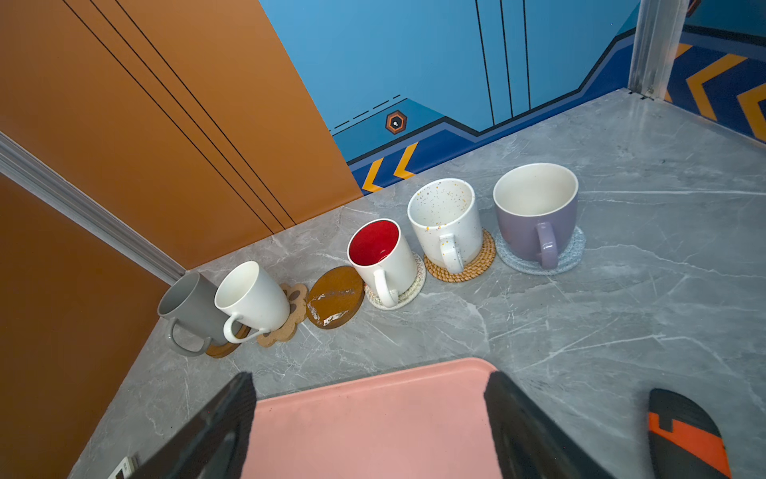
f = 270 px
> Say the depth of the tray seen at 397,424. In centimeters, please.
Its depth is about 29.8 centimeters.
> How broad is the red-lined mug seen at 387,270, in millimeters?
It measures about 76 millimeters.
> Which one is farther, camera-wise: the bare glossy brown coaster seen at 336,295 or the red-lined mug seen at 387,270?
I'd go with the bare glossy brown coaster.
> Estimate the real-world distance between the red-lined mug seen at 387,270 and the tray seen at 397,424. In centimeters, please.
Around 16.4 centimeters.
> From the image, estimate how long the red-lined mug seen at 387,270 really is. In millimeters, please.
Probably 110 millimeters.
